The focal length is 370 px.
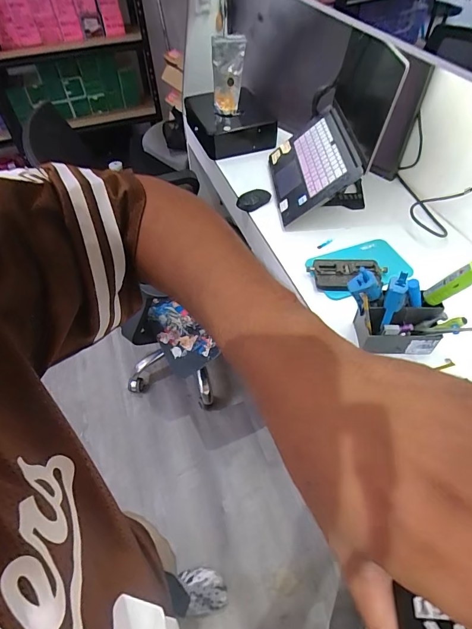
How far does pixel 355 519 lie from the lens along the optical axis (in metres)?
0.142

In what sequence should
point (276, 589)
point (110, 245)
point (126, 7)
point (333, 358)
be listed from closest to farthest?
point (333, 358) → point (110, 245) → point (276, 589) → point (126, 7)

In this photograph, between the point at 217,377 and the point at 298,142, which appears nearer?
the point at 298,142

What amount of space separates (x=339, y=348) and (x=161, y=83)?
1559 mm

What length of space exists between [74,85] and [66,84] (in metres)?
0.029

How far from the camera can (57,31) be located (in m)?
1.318

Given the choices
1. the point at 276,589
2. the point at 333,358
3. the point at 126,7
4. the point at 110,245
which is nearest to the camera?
the point at 333,358

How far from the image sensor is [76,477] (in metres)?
0.254

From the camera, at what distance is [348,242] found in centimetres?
96.1

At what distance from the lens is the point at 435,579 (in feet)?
0.382

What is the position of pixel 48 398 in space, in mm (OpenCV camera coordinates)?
(-119, 54, 237)

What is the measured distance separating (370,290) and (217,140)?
68.5 centimetres

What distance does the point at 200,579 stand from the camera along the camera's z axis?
112.1cm

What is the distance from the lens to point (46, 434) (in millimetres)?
234

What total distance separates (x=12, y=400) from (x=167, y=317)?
0.888 metres

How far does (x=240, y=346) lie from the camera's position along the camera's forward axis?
0.656ft

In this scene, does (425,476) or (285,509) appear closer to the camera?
(425,476)

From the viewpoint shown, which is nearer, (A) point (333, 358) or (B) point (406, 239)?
(A) point (333, 358)

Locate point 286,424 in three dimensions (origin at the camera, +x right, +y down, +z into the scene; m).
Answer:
(0.023, 0.051, 0.172)

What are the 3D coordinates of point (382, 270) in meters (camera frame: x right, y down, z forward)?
(0.336, -0.102, 0.855)

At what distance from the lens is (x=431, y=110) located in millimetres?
919

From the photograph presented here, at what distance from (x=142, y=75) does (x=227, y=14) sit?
76.7 centimetres

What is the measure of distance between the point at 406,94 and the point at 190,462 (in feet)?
4.214
